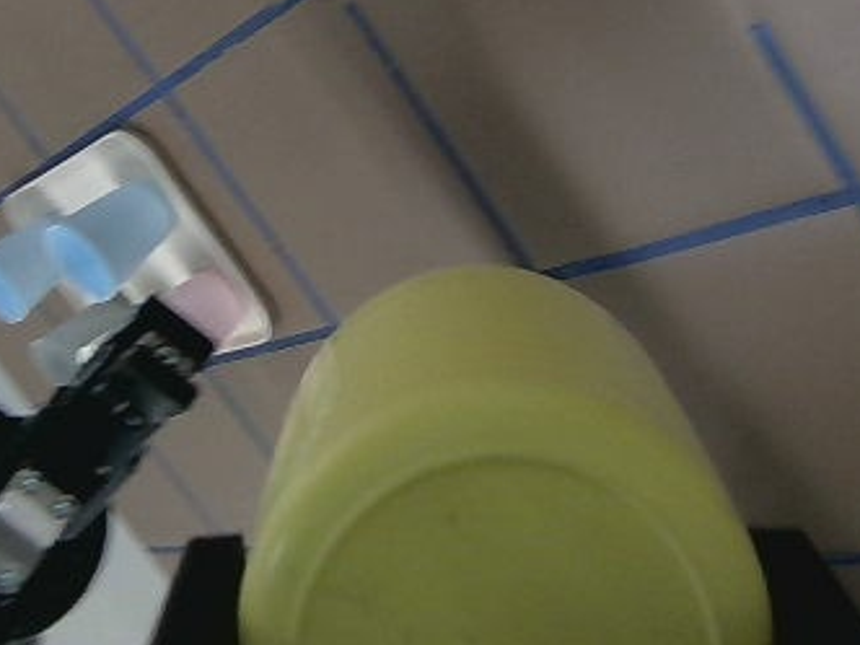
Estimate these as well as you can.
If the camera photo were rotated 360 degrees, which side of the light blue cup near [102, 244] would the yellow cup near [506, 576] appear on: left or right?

right

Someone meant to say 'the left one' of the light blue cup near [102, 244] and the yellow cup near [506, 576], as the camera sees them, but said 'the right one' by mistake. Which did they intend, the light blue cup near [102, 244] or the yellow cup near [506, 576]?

the light blue cup

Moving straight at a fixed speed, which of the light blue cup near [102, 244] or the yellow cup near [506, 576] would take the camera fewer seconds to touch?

the yellow cup

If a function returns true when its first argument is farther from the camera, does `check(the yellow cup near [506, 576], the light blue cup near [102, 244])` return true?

no

